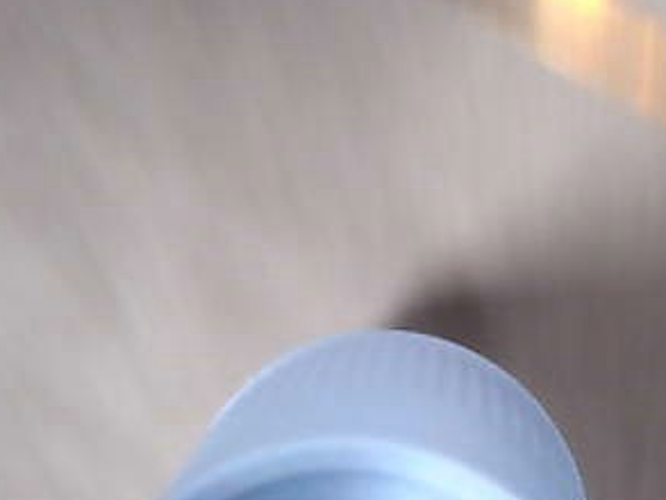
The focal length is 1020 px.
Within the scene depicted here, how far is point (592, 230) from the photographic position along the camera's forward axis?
0.243 metres

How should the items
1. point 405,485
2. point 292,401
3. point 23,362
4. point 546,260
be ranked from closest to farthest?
point 405,485 → point 292,401 → point 546,260 → point 23,362

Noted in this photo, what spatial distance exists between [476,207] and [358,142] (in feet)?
0.110

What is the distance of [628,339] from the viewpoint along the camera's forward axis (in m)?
0.239

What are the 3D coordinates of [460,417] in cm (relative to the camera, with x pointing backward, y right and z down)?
(-12.0, 1.5, 2.0)

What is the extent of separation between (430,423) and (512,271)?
14.2 centimetres

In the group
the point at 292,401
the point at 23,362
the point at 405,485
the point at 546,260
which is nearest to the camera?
the point at 405,485

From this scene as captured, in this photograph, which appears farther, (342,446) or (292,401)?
(292,401)

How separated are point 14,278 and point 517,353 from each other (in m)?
0.132

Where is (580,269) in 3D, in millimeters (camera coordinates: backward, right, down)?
(-243, 59, 5)

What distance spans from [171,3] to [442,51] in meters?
0.070

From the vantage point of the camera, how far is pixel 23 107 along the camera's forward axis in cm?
27.4

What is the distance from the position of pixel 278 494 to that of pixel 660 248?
16.5 centimetres

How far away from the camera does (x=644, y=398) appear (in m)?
0.238

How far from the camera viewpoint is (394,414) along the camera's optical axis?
109 millimetres

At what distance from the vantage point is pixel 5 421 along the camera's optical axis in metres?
0.270

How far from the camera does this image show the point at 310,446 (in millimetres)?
99

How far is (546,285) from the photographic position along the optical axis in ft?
0.801

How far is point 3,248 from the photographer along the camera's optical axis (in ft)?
0.897

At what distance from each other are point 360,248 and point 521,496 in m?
0.158

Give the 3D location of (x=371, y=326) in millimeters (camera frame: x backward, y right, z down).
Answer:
(-253, 10, 19)

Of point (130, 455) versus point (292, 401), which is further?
point (130, 455)

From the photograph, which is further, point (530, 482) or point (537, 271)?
point (537, 271)
